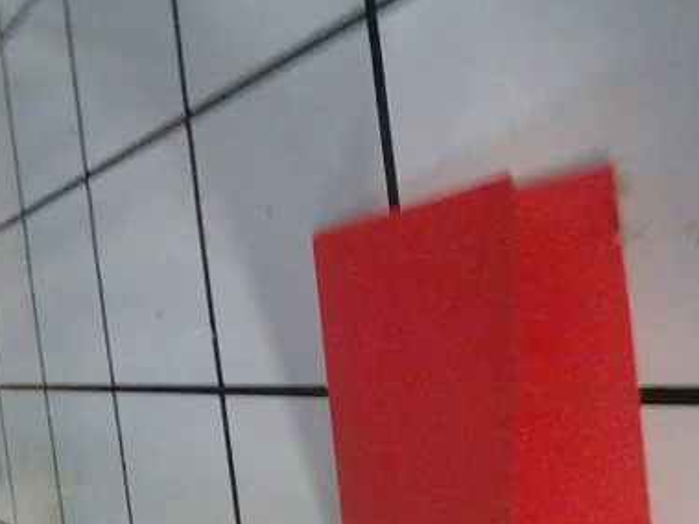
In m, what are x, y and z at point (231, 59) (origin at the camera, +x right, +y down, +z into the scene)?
(-0.039, -0.066, 0.246)

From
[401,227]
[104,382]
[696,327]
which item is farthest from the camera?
[104,382]

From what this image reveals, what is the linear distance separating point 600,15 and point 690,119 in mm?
29

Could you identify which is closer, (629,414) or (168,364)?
(629,414)

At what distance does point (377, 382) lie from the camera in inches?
7.79

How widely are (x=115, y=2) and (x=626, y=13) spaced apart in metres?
0.232

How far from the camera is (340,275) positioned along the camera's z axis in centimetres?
20.8

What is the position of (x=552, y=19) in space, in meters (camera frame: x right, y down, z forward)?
(0.042, -0.050, 0.155)

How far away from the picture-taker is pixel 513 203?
0.535ft

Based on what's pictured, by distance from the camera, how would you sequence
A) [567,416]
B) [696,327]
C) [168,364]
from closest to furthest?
1. [696,327]
2. [567,416]
3. [168,364]

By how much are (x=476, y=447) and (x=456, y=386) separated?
0.051 ft

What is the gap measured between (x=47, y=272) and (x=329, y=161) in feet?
0.813

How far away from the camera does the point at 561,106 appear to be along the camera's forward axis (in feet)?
0.505

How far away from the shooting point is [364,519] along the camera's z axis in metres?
0.205

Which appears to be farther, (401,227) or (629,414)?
(401,227)

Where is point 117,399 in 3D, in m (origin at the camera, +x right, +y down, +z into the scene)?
(-0.109, 0.065, 0.336)

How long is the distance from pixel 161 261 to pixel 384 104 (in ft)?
0.451

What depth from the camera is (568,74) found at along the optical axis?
15.3cm

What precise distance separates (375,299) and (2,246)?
34.3cm

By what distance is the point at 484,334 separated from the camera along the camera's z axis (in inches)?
6.69

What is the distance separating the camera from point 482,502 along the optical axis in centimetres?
17.2

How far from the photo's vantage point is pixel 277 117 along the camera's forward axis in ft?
0.750
